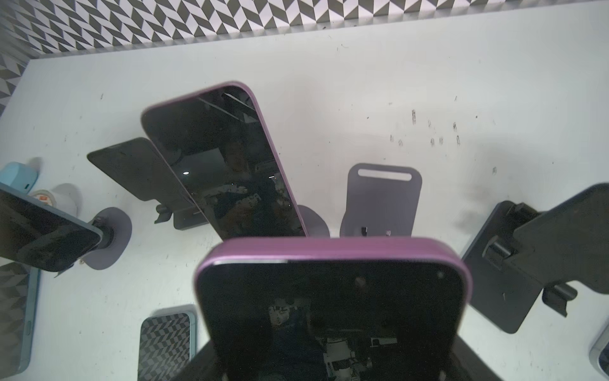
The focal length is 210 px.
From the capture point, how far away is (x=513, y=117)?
0.265 meters

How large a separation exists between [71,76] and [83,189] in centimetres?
25.5

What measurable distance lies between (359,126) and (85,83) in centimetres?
53.8

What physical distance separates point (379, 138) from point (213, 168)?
21.4 cm

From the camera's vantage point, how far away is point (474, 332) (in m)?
0.215

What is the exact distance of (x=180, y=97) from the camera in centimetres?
12.1

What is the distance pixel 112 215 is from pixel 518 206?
536mm

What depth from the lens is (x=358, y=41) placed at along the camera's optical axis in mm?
333

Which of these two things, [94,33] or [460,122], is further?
[94,33]

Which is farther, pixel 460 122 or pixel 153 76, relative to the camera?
pixel 153 76

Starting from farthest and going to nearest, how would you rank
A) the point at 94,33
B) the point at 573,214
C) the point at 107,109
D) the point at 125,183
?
the point at 94,33 → the point at 107,109 → the point at 125,183 → the point at 573,214

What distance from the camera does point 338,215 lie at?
267 mm

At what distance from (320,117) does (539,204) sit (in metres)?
0.279

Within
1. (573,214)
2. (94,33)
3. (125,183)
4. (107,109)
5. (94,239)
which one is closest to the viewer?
(573,214)

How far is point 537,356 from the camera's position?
20.2 centimetres

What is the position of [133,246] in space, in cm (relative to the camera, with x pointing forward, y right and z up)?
(30.3, -27.5, -6.4)

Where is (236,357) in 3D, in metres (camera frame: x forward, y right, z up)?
(0.069, -0.029, -0.048)

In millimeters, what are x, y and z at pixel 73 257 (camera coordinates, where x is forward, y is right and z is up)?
(253, -301, -64)

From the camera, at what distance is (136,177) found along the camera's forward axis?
22.4cm

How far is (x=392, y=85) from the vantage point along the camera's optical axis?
304 millimetres

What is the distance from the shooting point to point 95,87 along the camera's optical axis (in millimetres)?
403

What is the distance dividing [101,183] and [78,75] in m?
0.253

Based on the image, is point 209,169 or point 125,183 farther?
point 125,183
